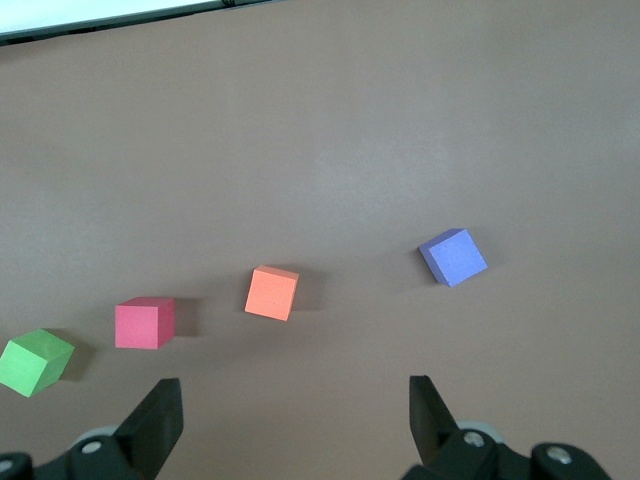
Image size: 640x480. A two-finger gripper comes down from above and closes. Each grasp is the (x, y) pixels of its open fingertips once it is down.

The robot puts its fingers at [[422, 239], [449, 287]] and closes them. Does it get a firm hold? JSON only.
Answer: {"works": true}

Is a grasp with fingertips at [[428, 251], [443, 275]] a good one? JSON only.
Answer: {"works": false, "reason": "too_narrow"}

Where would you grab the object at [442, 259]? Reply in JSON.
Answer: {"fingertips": [[439, 285], [455, 224]]}

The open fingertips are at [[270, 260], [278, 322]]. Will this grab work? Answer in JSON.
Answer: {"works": true}

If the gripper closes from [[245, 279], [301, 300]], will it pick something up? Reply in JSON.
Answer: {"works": true}

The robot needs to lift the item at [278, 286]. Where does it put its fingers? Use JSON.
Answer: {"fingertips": [[246, 284], [300, 297]]}

